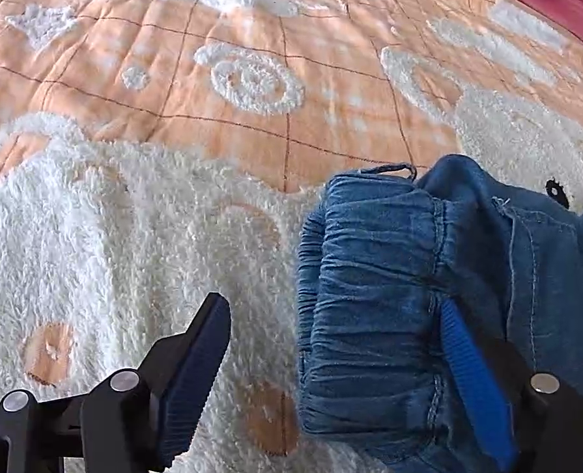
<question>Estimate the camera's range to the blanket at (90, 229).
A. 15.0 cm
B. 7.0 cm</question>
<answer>A</answer>
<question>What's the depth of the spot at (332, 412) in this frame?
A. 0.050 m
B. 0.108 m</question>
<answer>B</answer>
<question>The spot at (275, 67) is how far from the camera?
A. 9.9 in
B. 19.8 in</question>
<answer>A</answer>
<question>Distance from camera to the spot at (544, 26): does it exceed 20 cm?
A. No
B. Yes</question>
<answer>B</answer>
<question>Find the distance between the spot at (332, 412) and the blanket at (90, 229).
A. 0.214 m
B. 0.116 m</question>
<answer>B</answer>
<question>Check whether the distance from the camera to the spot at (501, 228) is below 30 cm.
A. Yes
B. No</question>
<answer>A</answer>
